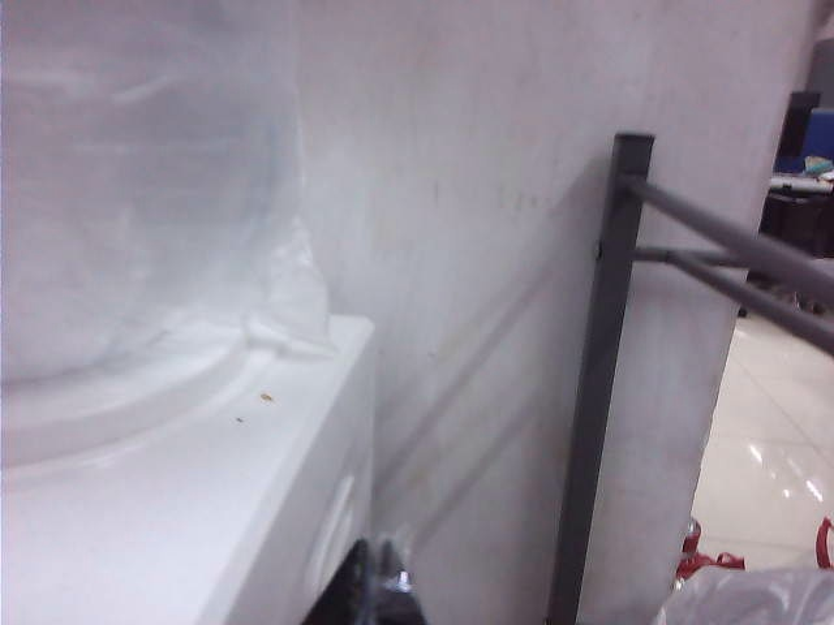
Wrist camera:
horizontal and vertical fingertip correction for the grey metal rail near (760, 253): 110 mm to the right, 1 mm up
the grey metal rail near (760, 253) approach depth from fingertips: 105 mm
